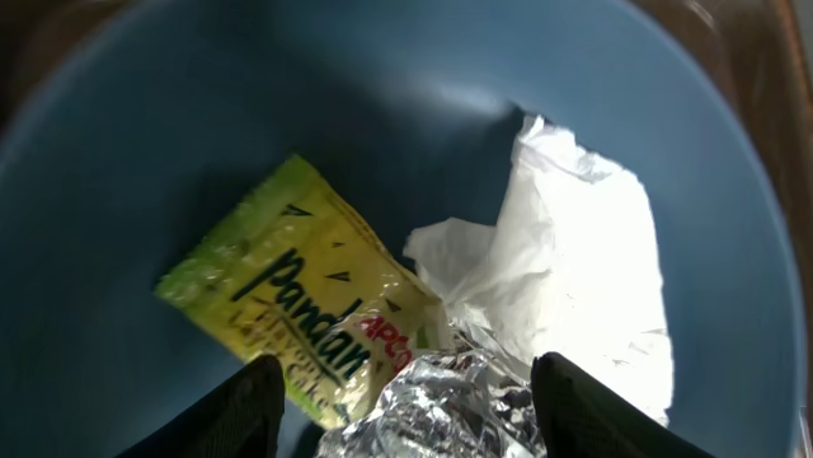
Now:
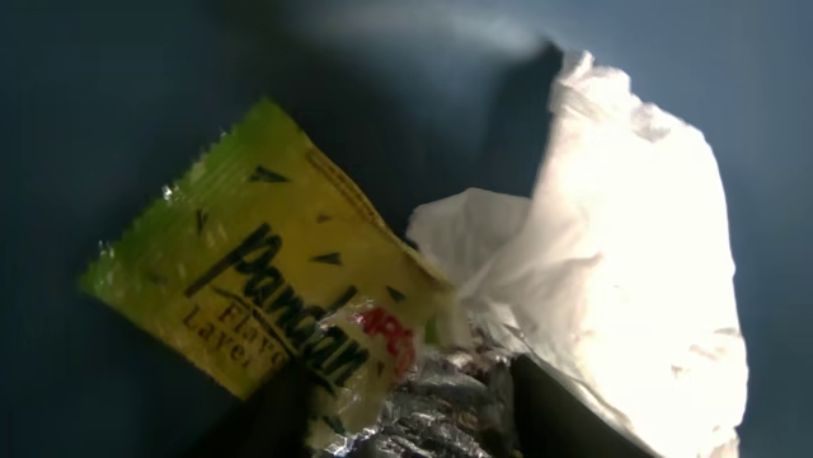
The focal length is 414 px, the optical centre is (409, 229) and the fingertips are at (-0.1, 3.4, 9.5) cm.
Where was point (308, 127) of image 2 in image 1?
[326, 175]
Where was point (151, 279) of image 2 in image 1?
[207, 288]
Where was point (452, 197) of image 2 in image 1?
[438, 224]
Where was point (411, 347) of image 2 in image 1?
[405, 350]
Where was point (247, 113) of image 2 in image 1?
[280, 165]
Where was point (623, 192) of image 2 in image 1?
[569, 224]
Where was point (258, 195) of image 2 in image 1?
[288, 226]
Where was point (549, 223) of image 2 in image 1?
[511, 245]
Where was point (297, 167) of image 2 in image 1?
[318, 204]
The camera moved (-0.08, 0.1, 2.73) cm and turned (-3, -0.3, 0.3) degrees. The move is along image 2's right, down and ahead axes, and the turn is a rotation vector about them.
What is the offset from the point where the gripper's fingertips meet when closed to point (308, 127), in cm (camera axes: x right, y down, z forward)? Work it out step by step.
Same point in image 1: (326, 175)
Lens distortion: small
Without the rotation = (326, 175) rotated by (3, 0.3, -0.3) degrees = (327, 153)
Shift in y = 153 − 127 = 26 px
Pixels from centre = 153 − 229 = -76 px
Depth = (focal length × move down − pixels from centre × move ahead) ÷ shift = (414 × 0.1 − (-76) × 2.73) ÷ 26 = (41.4 − (-207.48)) ÷ 26 = 248.88 ÷ 26 = 9.6 cm
Right of the camera = (x − centre x) × depth ÷ focal length = (308 − 409) × 9.6 ÷ 414 = -2.3 cm
Down from the camera = (y − centre y) × depth ÷ focal length = (127 − 229) × 9.6 ÷ 414 = -2.4 cm
Offset = (right, down, depth) − fingertips = (-2.3, -2.4, 9.6) − (-0.1, 3.4, 9.5) = (-2.2, -5.8, 0.1) cm
Between the fingers? no
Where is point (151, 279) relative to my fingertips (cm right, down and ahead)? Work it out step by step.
Same point in image 1: (207, 288)
Lens distortion: small
Without the rotation = (207, 288) rotated by (3, 0.3, -0.3) degrees = (211, 267)
Shift in x = 211 − 151 = 60 px
Pixels from centre = 211 − 409 = -198 px
Depth = (focal length × move right − pixels from centre × move ahead) ÷ shift = (414 × (-0.08) − (-198) × 2.73) ÷ 60 = (-33.12 − (-540.54)) ÷ 60 = 507.42 ÷ 60 = 8.5 cm
Right of the camera = (x − centre x) × depth ÷ focal length = (151 − 409) × 8.5 ÷ 414 = -5.3 cm
Down from the camera = (y − centre y) × depth ÷ focal length = (279 − 229) × 8.5 ÷ 414 = 1.0 cm
Offset = (right, down, depth) − fingertips = (-5.3, 1.0, 8.5) − (-0.1, 3.4, 9.5) = (-5.2, -2.4, -1.0) cm
Between the fingers? no
